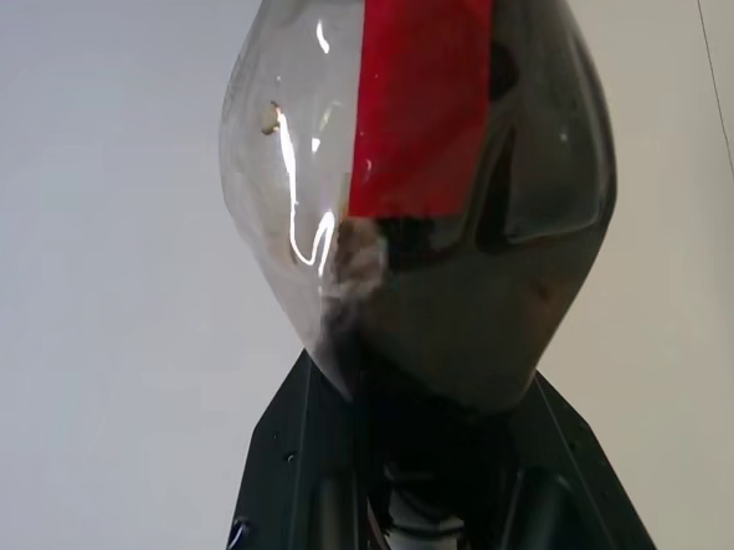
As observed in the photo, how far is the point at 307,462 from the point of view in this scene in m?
0.062

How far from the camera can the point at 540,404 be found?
2.89 inches

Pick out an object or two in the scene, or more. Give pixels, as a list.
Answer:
- red label (424,91)

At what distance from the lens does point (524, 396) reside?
0.074 meters

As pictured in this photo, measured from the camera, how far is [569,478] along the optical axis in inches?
2.50

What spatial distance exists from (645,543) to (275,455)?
0.046m

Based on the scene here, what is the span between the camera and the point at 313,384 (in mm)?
73

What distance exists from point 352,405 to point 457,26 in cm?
5.2

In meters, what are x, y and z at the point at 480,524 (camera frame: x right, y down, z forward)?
(0.016, 0.035, 0.068)

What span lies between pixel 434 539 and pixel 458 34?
0.071 m

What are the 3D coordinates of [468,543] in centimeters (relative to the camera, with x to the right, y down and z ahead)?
(1.5, 3.9, 7.0)

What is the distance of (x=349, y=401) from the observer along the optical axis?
7.0 centimetres

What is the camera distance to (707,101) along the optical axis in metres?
0.282

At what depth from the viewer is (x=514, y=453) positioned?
0.218 ft
